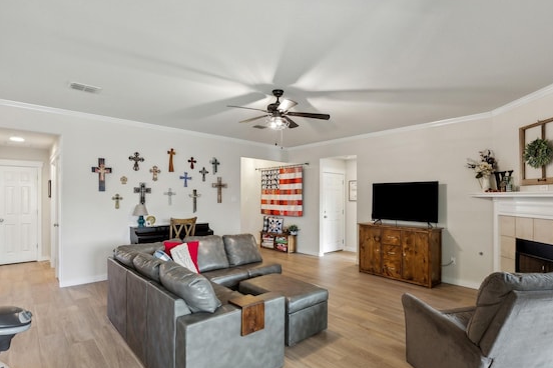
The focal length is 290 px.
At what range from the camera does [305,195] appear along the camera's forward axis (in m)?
7.07

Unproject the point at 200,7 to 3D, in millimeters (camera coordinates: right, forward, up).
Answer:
(-516, 2063, 1213)

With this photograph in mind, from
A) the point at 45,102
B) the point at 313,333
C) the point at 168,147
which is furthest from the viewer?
the point at 168,147

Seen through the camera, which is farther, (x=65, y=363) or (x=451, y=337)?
(x=65, y=363)

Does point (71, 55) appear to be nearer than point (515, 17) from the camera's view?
No

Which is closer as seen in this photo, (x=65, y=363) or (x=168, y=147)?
(x=65, y=363)

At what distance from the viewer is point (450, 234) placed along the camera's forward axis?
4.63 meters

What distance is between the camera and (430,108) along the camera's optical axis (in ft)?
13.4

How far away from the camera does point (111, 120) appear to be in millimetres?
4981

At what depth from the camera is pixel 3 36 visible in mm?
2450

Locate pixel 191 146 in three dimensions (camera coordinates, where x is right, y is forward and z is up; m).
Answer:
(-1.68, 5.92, 0.74)

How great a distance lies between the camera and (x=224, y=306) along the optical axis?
214cm

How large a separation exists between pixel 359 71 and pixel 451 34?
853mm

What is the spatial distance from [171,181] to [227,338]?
417cm

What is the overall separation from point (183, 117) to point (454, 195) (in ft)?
15.0

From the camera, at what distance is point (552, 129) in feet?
10.7

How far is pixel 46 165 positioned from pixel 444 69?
25.0 feet

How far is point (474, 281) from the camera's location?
435 cm

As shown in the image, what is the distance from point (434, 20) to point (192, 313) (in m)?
2.68

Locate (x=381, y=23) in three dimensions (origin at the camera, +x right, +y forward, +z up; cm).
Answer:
(77, 214, 118)

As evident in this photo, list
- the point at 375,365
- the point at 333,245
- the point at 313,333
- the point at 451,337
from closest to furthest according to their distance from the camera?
the point at 451,337, the point at 375,365, the point at 313,333, the point at 333,245

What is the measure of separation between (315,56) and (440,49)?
3.51 ft

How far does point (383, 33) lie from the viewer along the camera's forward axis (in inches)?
89.3
